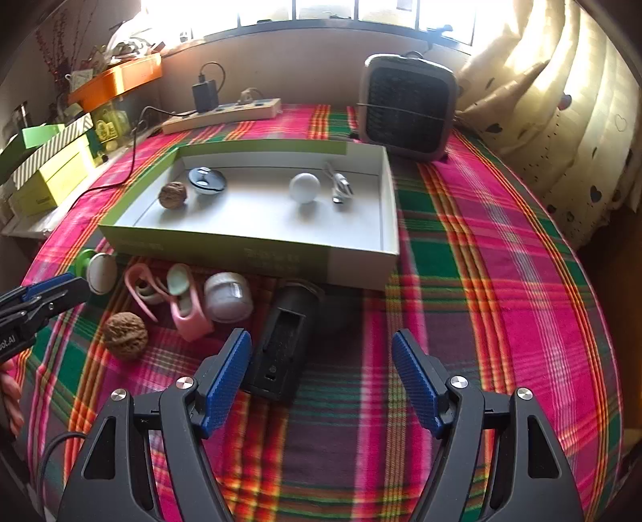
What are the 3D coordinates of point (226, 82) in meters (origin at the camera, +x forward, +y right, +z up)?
(0.456, -0.233, 0.470)

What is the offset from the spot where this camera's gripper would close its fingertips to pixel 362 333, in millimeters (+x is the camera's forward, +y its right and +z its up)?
(9, 24, 0)

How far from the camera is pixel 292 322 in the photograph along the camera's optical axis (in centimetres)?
12.4

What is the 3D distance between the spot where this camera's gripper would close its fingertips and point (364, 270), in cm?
4.5

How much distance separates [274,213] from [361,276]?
9.7 cm

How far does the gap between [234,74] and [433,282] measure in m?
0.63

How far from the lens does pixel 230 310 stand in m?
0.13

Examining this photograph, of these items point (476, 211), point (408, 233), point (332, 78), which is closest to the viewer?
point (408, 233)

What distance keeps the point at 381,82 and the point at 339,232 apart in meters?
0.19

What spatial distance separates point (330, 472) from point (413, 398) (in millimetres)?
56

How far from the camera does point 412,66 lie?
0.19 meters

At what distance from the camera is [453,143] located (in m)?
0.35

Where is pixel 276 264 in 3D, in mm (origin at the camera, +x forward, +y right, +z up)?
(148, -26, 3)

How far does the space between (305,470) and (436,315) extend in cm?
11.9

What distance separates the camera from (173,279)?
0.13m

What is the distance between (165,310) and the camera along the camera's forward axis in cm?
14.4

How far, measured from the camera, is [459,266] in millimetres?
170

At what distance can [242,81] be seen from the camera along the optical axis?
1.500ft

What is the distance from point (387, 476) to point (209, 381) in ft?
0.31

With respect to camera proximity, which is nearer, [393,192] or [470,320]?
[470,320]

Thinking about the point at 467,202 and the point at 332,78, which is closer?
the point at 467,202

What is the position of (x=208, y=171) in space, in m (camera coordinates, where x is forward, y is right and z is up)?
(0.222, -0.114, 0.101)

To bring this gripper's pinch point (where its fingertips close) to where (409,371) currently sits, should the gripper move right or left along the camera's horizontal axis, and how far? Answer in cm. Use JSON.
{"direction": "right", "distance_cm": 3.6}

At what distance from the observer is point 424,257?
175 millimetres

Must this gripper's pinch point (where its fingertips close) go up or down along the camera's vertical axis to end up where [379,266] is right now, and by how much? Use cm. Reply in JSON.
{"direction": "up", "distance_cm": 3.8}

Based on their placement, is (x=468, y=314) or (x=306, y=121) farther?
(x=306, y=121)

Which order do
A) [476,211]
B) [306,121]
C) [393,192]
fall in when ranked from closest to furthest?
[393,192] < [476,211] < [306,121]
